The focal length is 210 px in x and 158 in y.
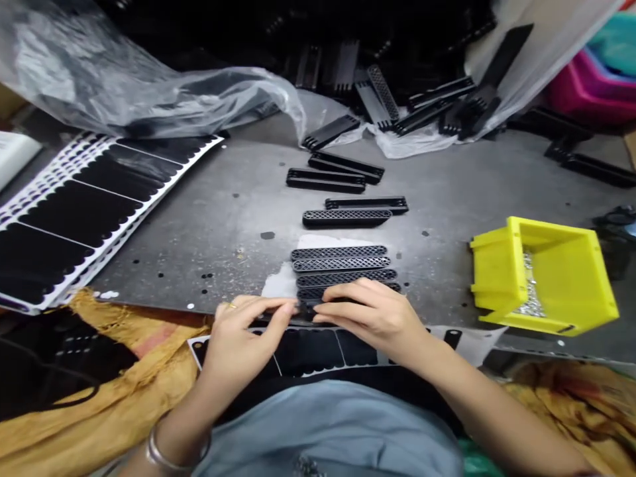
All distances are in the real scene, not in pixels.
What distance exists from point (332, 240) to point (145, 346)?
0.360 meters

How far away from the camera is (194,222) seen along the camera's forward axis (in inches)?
12.73

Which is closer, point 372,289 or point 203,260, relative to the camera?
point 372,289

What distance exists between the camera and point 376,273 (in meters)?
0.284

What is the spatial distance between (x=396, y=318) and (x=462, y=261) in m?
0.223

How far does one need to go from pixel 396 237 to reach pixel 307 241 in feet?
0.477

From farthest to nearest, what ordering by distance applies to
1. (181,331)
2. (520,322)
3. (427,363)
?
1. (181,331)
2. (520,322)
3. (427,363)

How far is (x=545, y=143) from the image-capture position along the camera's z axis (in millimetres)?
459

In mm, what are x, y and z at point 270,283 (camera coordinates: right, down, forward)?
(-68, 84, 299)

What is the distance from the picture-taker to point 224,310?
0.252m

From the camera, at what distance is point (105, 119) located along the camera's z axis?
0.297 meters

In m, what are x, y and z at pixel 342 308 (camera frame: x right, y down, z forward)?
(0.025, 0.095, 0.217)

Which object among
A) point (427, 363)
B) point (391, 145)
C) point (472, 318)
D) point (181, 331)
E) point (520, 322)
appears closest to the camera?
point (427, 363)

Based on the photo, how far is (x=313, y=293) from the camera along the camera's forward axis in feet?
0.871

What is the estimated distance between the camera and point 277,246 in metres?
0.321

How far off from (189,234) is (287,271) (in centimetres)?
16.9

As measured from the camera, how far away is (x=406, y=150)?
1.356 ft

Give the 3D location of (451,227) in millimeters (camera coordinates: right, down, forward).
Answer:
(224, -24, 362)

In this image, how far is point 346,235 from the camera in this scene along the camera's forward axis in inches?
13.33

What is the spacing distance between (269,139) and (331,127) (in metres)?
0.119

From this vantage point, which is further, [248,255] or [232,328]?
[248,255]

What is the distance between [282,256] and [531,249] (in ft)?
1.305

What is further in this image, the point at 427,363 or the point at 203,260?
the point at 203,260
